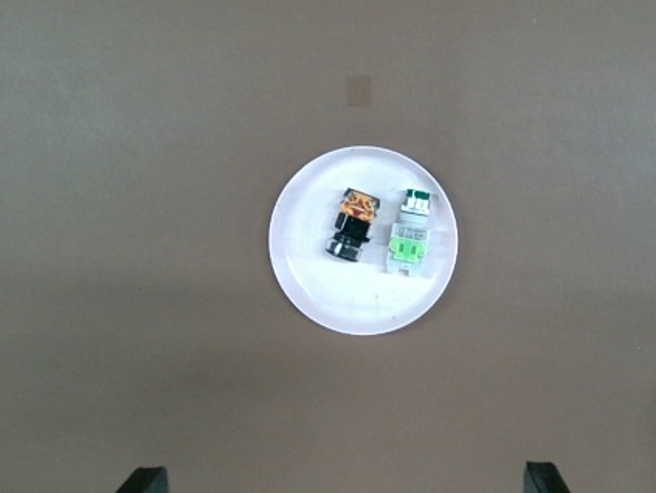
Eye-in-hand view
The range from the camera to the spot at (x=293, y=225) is 23.9 inches.
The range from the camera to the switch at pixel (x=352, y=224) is 22.6 inches.
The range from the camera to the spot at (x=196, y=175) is 24.4 inches.
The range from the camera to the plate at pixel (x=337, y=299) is 24.0 inches.
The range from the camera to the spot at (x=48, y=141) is 25.1 inches.
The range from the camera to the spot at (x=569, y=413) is 23.2 inches.
